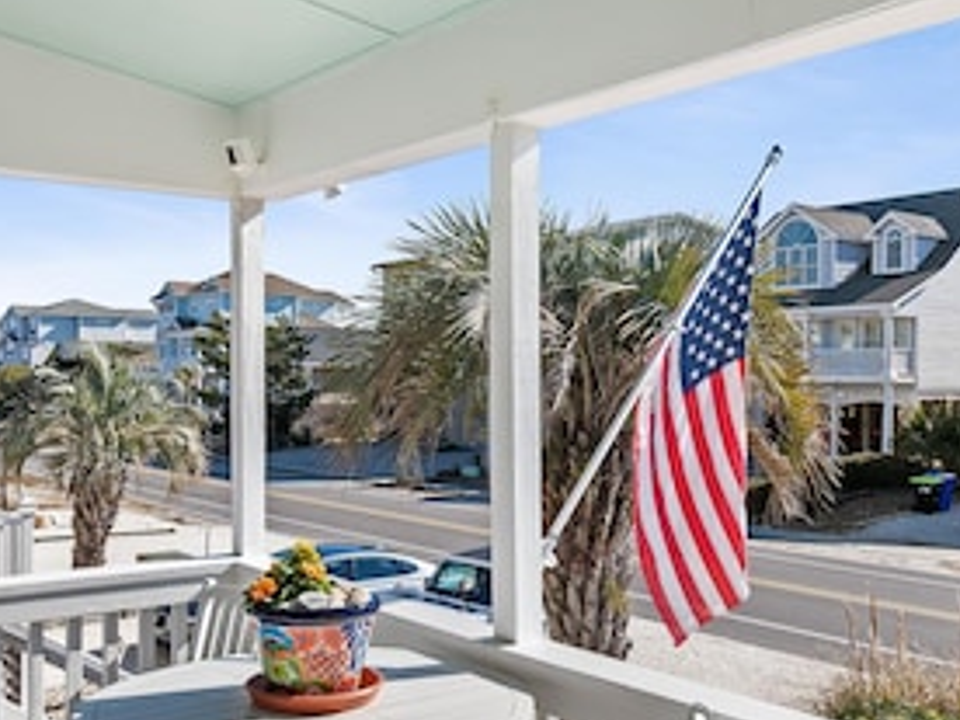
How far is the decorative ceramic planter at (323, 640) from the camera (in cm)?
257.8
